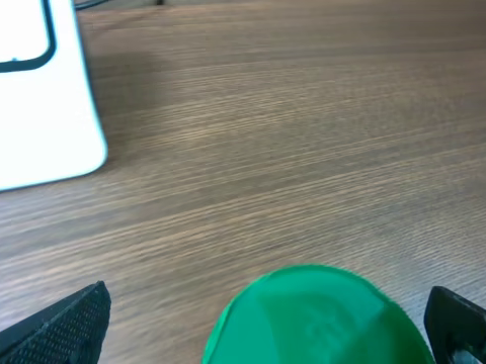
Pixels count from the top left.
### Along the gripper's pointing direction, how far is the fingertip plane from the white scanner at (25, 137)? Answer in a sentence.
In the pointing direction, the distance still to close between the jaws and the white scanner at (25, 137) is 0.090m.

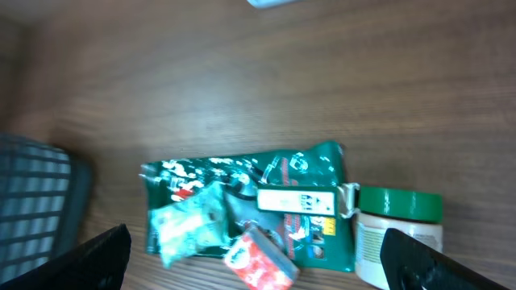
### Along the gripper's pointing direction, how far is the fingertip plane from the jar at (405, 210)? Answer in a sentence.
In the pointing direction, the distance still to close between the jaws and the jar at (405, 210) is 0.096m.

